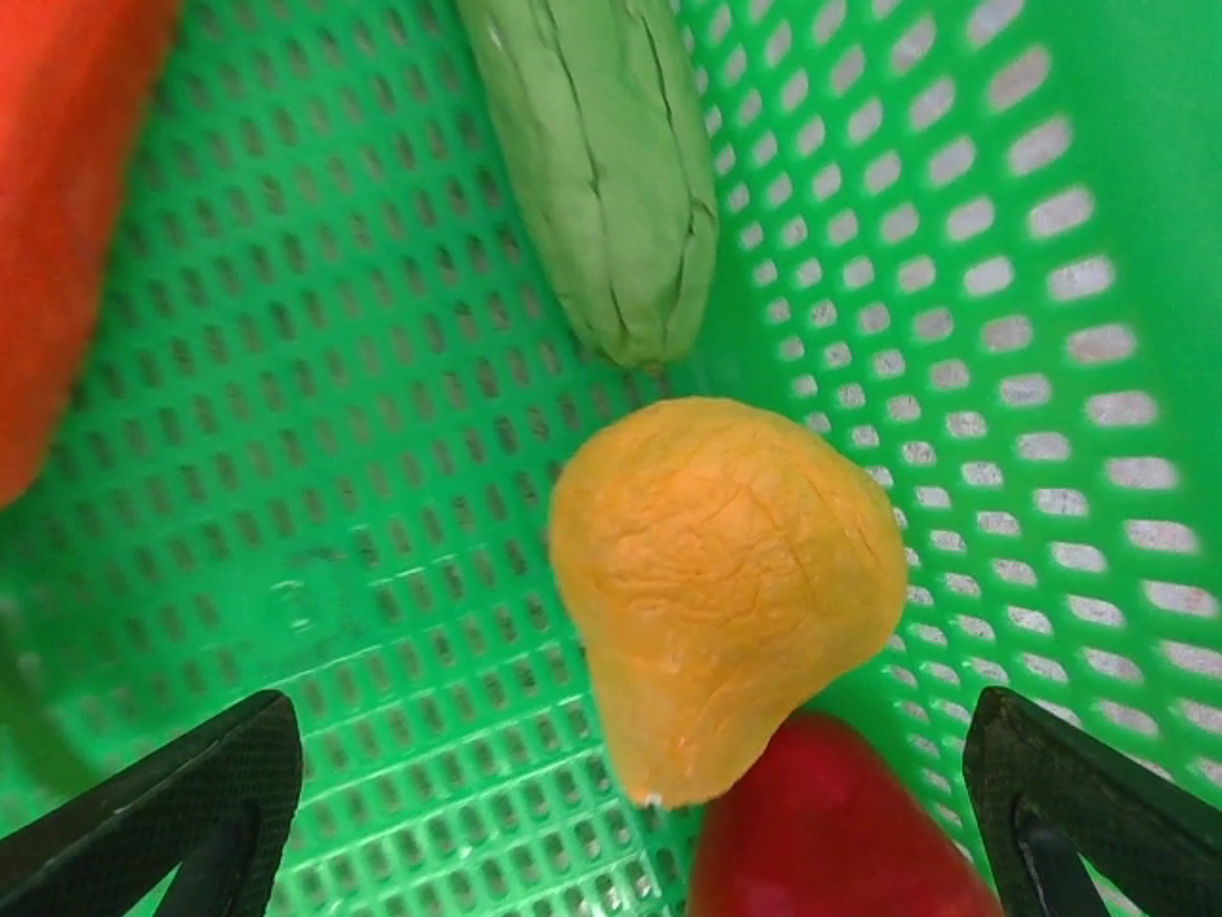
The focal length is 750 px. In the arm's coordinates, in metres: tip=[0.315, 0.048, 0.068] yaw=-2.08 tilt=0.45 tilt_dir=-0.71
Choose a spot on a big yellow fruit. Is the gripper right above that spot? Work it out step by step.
Big yellow fruit: at (728, 554)
Where the gripper would land: (628, 711)
Error right in the image ≈ 0.013 m
Error up in the image ≈ 0.022 m
Image right, in the arm's axes = (cos(yaw), sin(yaw)) = (cos(-2.08), sin(-2.08)) = (-0.487, -0.873)
Image up, in the arm's axes = (-sin(yaw), cos(yaw)) = (0.873, -0.487)
Move = error right * image right + error up * image up = 0.013 * (-0.487, -0.873) + 0.022 * (0.873, -0.487) = (0.013, -0.022) m
New position = tip + move = (0.315, 0.048) + (0.013, -0.022) = (0.328, 0.026) m
Length of the move = sqrt(0.013^2 + (-0.022)^2) = 0.026 m
Lined up (within 0.02 m)? 0.026 >= 0.02, so no
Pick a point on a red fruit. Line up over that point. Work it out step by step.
Red fruit: at (816, 835)
Where the gripper would land: (628, 711)
Error right in the image ≈ 0.034 m
Error up in the image ≈ -0.029 m
Image right, in the arm's axes = (cos(yaw), sin(yaw)) = (cos(-2.08), sin(-2.08)) = (-0.487, -0.873)
Image up, in the arm's axes = (-sin(yaw), cos(yaw)) = (0.873, -0.487)
Move = error right * image right + error up * image up = 0.034 * (-0.487, -0.873) + (-0.029) * (0.873, -0.487) = (-0.042, -0.016) m
New position = tip + move = (0.315, 0.048) + (-0.042, -0.016) = (0.273, 0.032) m
Length of the move = sqrt((-0.042)^2 + (-0.016)^2) = 0.045 m
Lined up already (within 0.02 m)? 0.045 >= 0.02, so no
